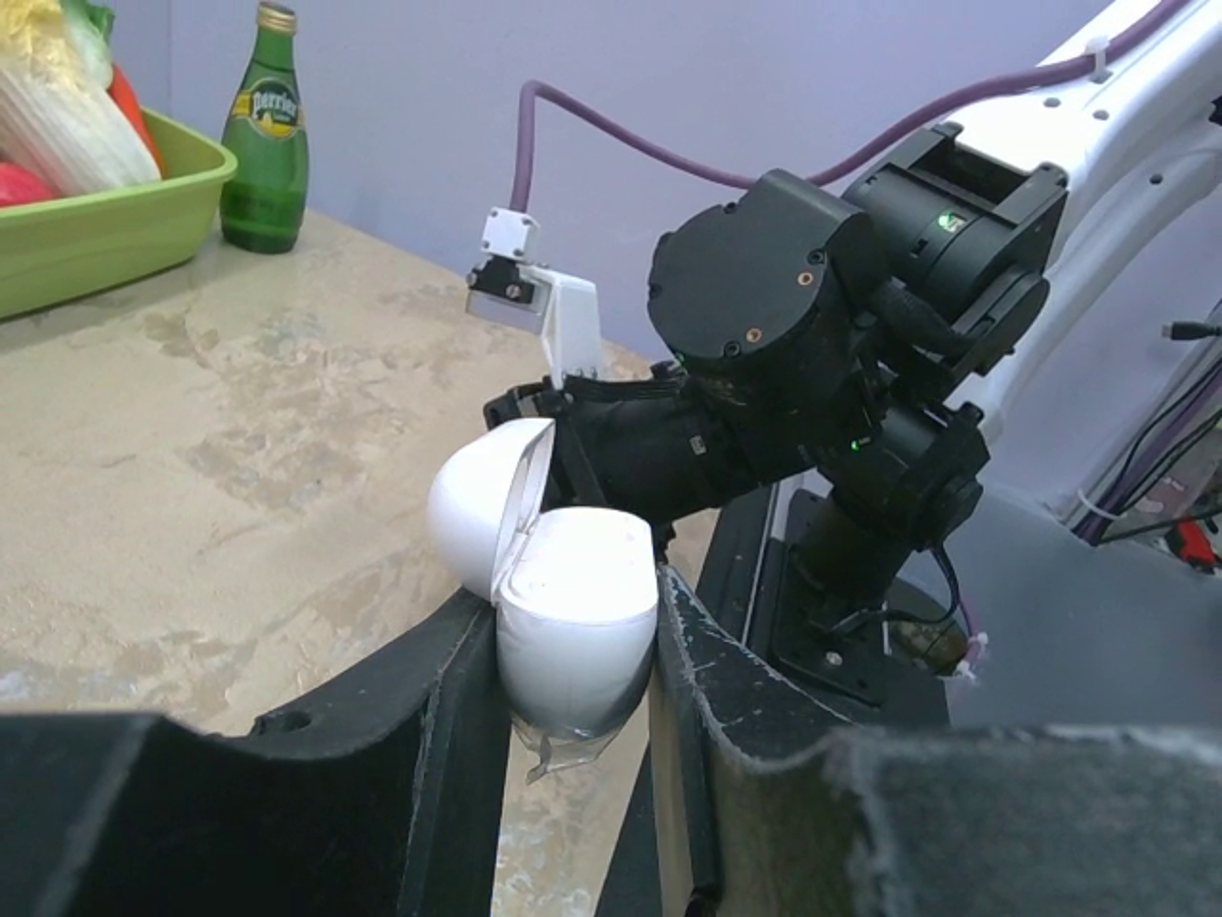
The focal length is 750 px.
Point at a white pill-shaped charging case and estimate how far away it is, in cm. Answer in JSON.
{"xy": [566, 577], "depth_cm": 10.8}
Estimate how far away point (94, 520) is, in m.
0.354
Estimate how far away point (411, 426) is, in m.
0.502
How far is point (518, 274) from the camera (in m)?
0.310
